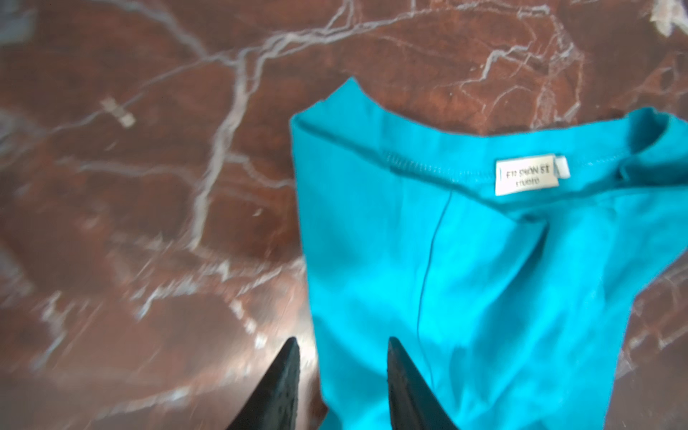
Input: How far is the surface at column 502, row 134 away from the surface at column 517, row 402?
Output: distance from the surface at column 502, row 134 to the surface at column 517, row 402 is roughly 0.145 meters
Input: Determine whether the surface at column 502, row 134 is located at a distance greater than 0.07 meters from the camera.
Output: yes
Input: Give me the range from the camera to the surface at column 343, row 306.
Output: From where the picture was taken, the surface at column 343, row 306 is about 0.122 meters away.
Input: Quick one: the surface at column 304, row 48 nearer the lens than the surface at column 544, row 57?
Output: yes
